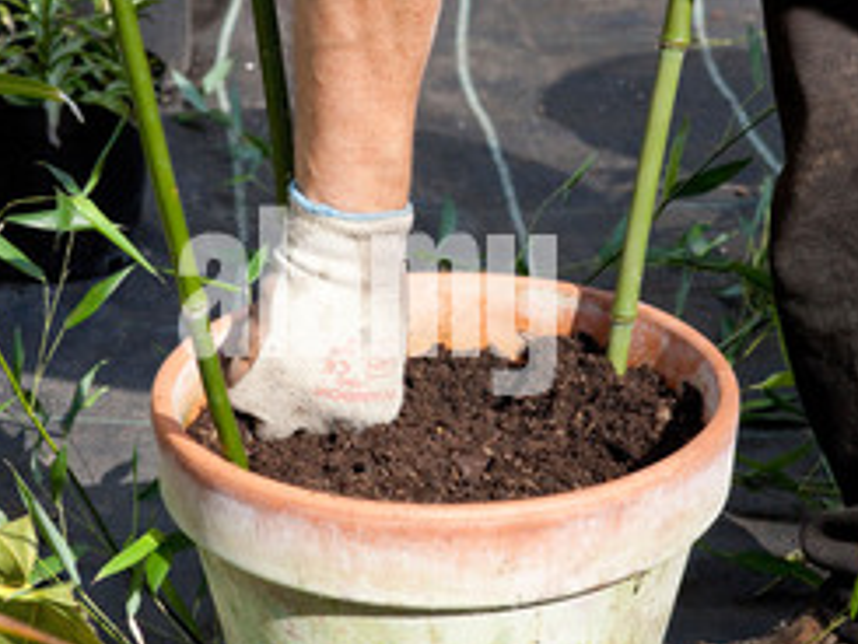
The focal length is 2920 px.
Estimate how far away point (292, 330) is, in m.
1.769
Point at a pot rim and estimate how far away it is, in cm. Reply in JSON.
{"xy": [453, 512], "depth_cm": 162.1}
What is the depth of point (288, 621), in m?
1.700
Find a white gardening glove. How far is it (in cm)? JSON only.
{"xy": [327, 323], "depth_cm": 176.2}
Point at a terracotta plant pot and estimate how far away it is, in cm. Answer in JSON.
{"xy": [453, 617], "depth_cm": 166.2}
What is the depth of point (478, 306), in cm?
189.8
